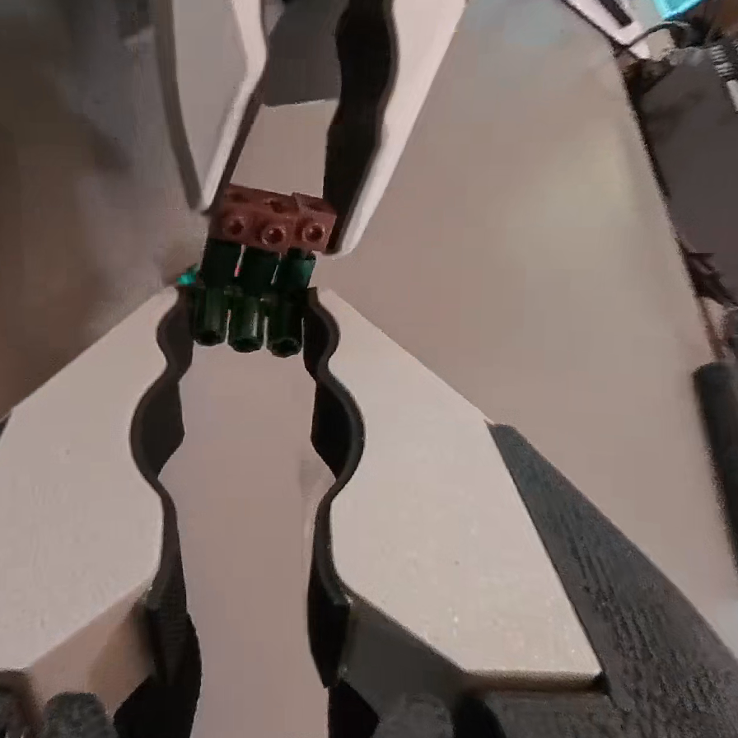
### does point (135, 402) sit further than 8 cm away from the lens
Yes.

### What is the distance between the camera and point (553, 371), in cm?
32.3 cm.

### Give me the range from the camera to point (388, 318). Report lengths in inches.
9.7 in.

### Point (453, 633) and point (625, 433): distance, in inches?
12.0 in.

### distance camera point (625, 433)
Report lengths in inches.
13.9 in.

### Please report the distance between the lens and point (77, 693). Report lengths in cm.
5.8 cm.

